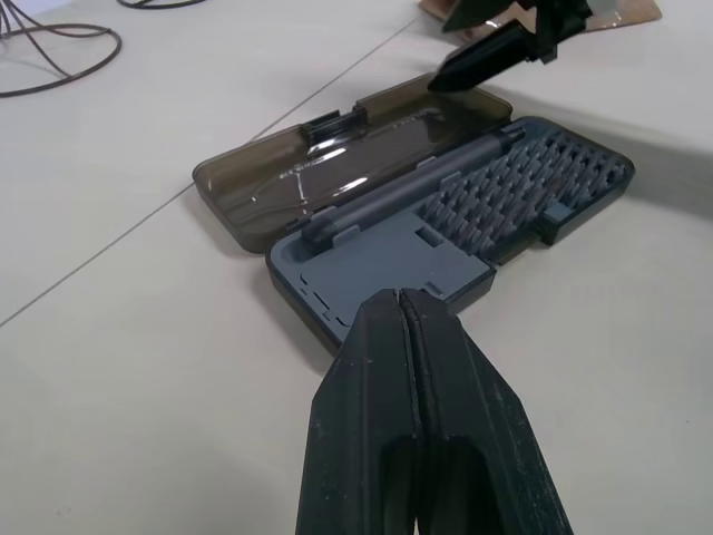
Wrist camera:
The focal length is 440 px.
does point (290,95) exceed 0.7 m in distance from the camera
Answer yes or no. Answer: no
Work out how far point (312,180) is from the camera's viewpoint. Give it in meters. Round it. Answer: About 0.27 m.
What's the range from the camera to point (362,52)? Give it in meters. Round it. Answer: 0.41 m, roughly.
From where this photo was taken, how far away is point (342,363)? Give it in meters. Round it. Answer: It's 0.07 m away.
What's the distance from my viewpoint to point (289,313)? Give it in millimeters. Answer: I'd say 222 mm.
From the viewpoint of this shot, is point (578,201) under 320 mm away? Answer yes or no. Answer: yes
